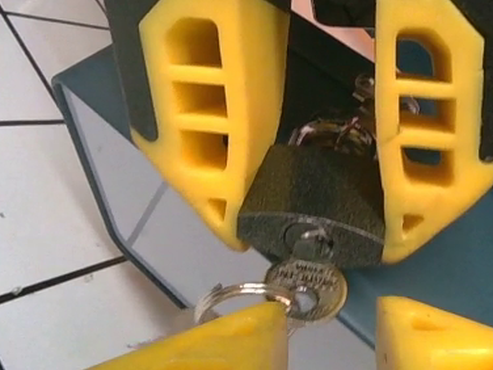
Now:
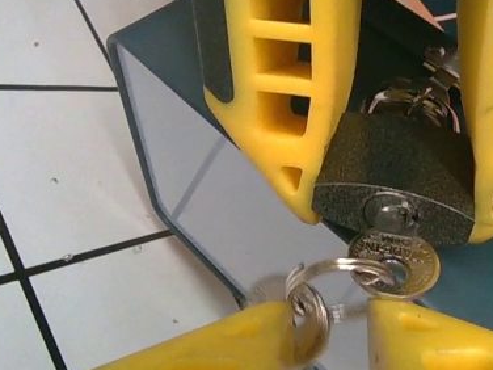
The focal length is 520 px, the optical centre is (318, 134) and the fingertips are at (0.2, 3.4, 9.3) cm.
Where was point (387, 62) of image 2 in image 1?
[321, 94]
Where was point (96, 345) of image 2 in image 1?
out of view
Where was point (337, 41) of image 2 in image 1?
[248, 82]
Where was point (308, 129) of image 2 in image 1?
[229, 163]
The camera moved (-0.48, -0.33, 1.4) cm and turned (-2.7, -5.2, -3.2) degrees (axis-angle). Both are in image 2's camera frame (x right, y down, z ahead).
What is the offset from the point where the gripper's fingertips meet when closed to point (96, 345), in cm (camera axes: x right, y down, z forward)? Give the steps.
In image 1: out of view, so can't triangulate
Estimated depth ~ 21.5 cm
Right of the camera = (x - centre x) * depth / focal length = (96 - 318) * 21.5 / 520 = -9.2 cm
Down from the camera = (y - centre y) * depth / focal length = (345 - 134) * 21.5 / 520 = 8.7 cm
From the fingertips = (right, down, depth) - fingertips = (-9.2, 8.7, 21.5) - (0.2, 3.4, 9.3) = (-9.4, 5.3, 12.2) cm
Between the fingers? no
